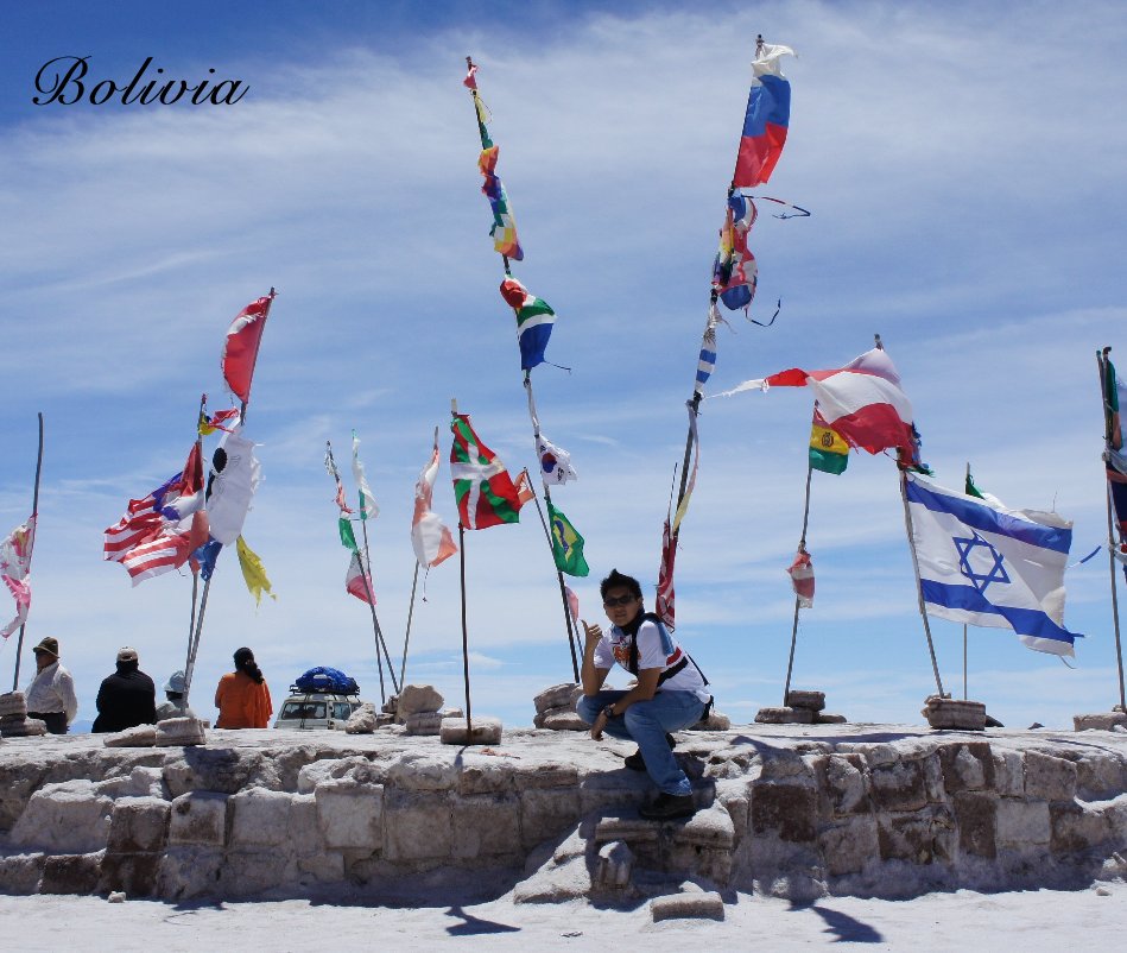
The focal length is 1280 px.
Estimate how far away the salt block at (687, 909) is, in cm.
629.3
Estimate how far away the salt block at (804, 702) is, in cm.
1067.2
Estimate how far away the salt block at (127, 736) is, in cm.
864.1
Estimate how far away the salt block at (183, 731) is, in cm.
832.0
